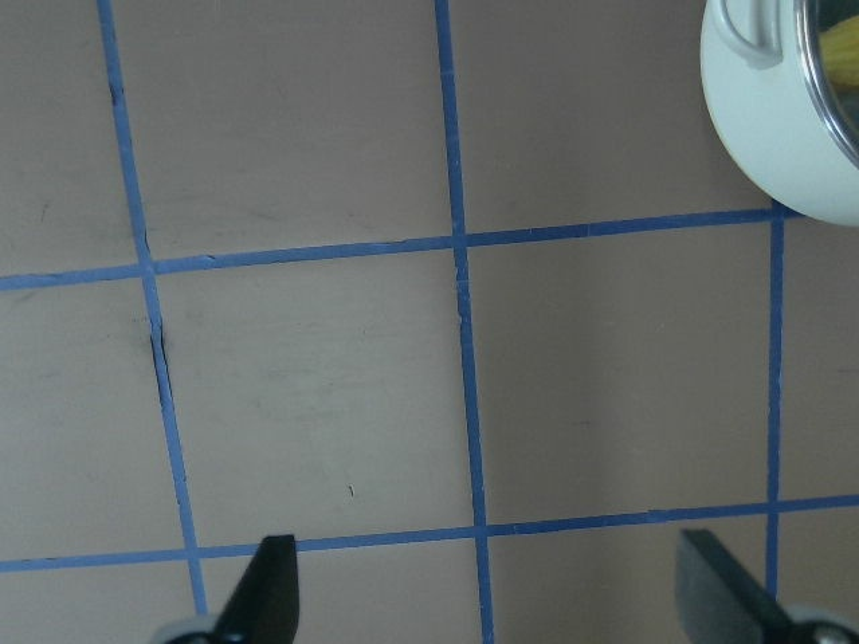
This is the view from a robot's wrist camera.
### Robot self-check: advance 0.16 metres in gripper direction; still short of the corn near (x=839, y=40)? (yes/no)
yes

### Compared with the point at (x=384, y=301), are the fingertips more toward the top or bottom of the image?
The fingertips are nearer the bottom of the image than the point at (x=384, y=301).

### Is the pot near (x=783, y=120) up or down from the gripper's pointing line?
Move the gripper up.

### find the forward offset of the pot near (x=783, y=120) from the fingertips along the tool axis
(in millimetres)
The pot near (x=783, y=120): 213 millimetres.

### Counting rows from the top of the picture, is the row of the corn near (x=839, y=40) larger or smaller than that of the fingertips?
The row number is smaller for the corn near (x=839, y=40).

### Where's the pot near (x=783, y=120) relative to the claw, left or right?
Right, that's it.

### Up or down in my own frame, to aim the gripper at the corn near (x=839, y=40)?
Go up.

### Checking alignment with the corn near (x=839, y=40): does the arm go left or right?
Right for the corn near (x=839, y=40).

